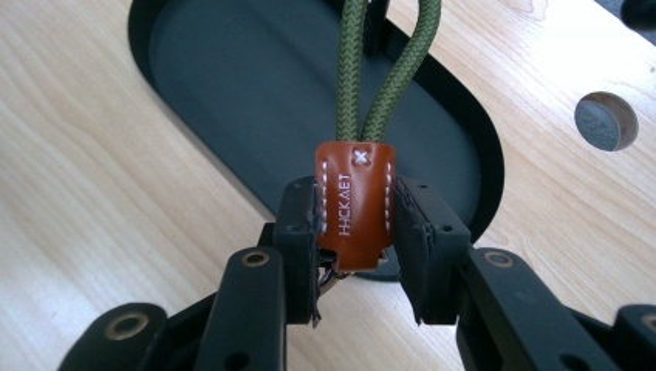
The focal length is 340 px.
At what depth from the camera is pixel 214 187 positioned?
241 millimetres

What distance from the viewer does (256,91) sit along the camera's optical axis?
25.7cm

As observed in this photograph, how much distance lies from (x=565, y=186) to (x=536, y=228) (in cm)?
4.1

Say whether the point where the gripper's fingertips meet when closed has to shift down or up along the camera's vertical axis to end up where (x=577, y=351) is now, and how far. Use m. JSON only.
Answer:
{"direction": "down", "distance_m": 0.017}

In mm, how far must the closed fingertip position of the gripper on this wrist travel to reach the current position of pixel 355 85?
38

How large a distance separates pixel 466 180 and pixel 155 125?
233 mm

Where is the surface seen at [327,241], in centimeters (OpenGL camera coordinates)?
(0.0, -1.6, -9.6)

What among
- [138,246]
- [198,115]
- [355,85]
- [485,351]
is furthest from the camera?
[198,115]

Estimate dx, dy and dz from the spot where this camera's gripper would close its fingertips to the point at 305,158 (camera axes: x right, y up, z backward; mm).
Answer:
(-25, 26, -134)

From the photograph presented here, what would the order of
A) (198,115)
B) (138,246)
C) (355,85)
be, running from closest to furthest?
(355,85) → (138,246) → (198,115)

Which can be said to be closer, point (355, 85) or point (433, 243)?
point (433, 243)

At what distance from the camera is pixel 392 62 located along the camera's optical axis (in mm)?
264

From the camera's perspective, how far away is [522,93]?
0.866 feet

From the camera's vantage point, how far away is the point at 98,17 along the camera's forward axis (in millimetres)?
266

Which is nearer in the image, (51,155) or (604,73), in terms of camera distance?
(51,155)

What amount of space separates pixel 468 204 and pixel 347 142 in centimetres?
17.6

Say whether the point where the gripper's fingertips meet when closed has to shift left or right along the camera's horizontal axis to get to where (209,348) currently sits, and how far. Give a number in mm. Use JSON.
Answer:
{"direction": "left", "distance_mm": 26}

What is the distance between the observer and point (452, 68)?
0.875 feet

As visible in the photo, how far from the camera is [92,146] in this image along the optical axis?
0.24m

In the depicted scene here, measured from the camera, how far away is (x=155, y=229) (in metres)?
0.23

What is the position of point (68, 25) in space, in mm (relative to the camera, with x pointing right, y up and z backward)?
(-204, 126, -264)

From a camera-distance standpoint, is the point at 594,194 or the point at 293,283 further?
the point at 594,194

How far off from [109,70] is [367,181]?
257mm

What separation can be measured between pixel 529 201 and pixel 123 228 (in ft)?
0.96

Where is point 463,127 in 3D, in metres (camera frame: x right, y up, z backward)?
(0.102, 0.043, -0.251)

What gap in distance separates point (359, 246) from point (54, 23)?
0.32 metres

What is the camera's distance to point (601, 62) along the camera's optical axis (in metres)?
0.27
